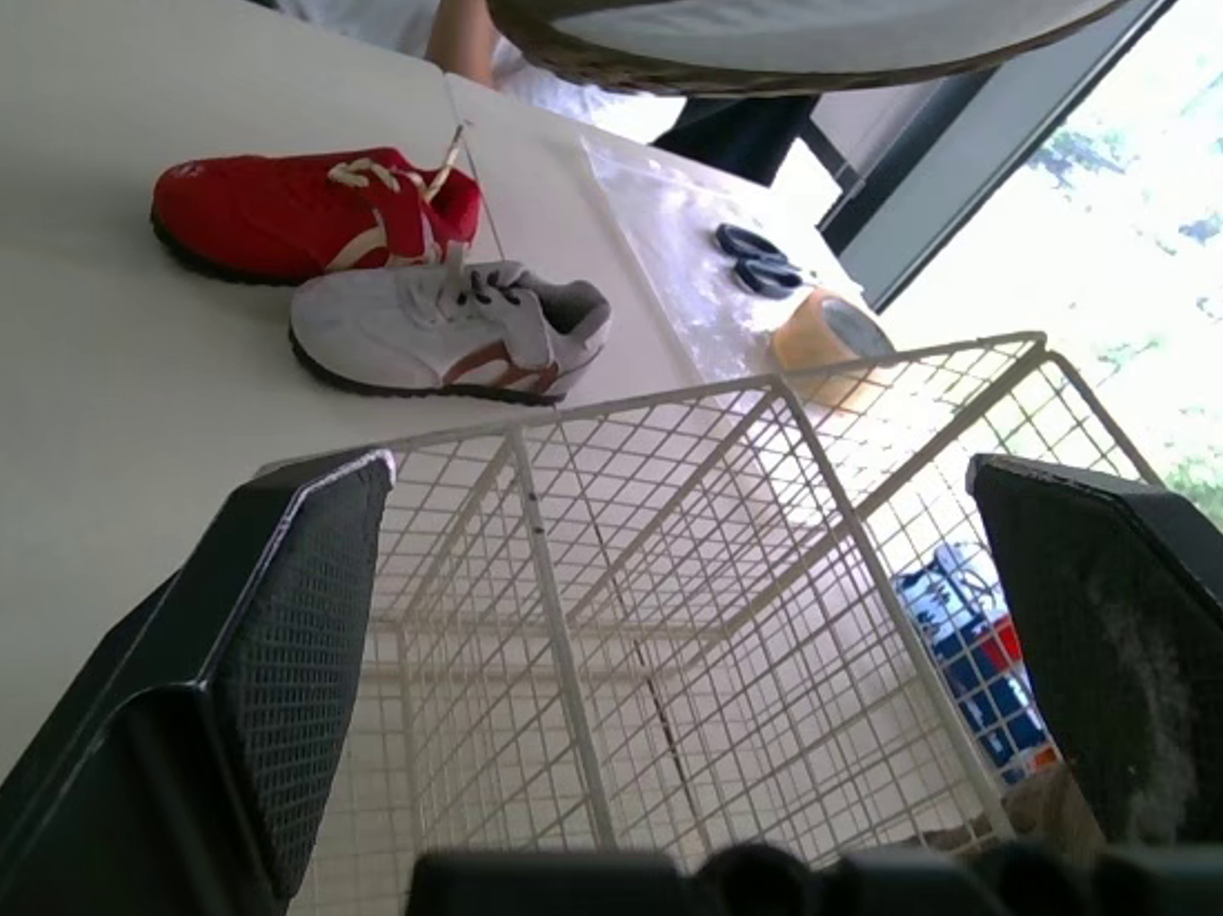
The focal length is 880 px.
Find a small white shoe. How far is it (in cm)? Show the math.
Pixel: (488, 330)
Edges: (293, 319), (606, 337)
Apparent size = sqrt((606 - 293)^2 + (337 - 319)^2) = 314 px
True size: about 16.1 cm
Distance = focal length * true size / apparent size = 880 * 16.1 / 314 = 45.1 cm
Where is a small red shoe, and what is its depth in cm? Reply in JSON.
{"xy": [256, 218], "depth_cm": 41.9}
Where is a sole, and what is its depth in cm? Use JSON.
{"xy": [310, 363], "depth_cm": 42.5}
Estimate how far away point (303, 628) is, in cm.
7.4
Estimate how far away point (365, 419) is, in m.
0.42
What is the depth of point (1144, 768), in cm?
7.0
